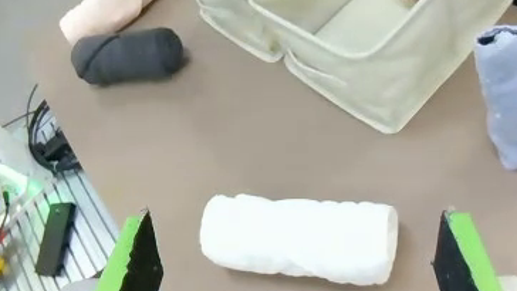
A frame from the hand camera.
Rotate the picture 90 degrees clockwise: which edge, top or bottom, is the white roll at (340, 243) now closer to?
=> bottom
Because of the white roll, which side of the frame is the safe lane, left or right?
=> left
